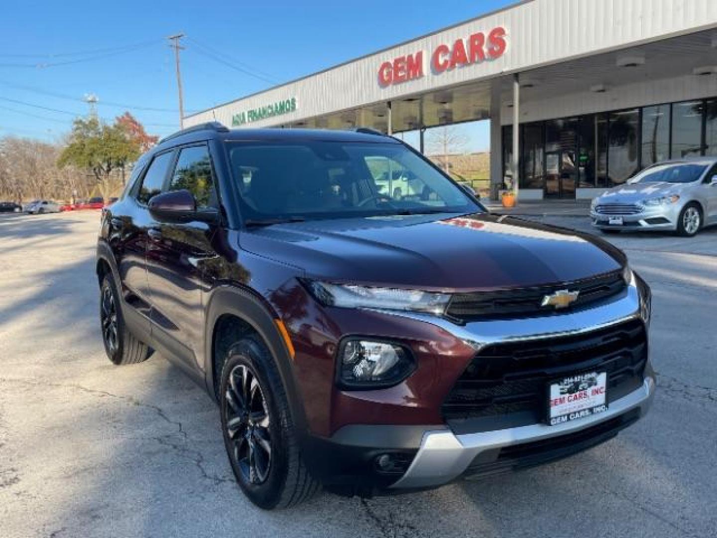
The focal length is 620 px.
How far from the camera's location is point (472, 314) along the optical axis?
7.54 ft

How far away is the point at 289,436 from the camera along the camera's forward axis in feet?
8.27

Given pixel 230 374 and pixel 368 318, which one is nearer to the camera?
pixel 368 318

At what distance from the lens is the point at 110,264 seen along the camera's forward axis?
16.6 feet

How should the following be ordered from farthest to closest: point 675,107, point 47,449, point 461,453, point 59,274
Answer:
point 675,107, point 59,274, point 47,449, point 461,453

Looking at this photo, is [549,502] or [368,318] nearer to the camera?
[368,318]

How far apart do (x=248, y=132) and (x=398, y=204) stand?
1026mm

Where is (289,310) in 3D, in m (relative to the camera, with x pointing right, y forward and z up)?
(-0.28, 2.46, -0.16)

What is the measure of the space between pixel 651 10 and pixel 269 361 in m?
15.6

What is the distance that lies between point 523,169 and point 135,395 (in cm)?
2609

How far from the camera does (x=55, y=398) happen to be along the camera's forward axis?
4508mm

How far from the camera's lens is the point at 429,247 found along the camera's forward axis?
8.59 feet

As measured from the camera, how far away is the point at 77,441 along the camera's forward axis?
3740mm

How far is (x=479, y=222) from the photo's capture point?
10.9ft

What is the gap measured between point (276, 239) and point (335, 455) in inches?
40.0

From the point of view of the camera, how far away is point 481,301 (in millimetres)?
2309

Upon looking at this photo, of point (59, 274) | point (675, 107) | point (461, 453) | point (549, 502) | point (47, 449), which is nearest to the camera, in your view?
point (461, 453)

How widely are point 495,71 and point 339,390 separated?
1818 cm

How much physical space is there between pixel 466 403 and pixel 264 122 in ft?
103

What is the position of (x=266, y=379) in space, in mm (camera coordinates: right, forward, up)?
(-390, 2619, -468)

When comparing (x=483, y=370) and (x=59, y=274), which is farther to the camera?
(x=59, y=274)

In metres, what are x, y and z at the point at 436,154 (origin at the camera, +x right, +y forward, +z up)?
(8.82, 69.38, 12.85)

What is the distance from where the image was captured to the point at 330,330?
7.50ft
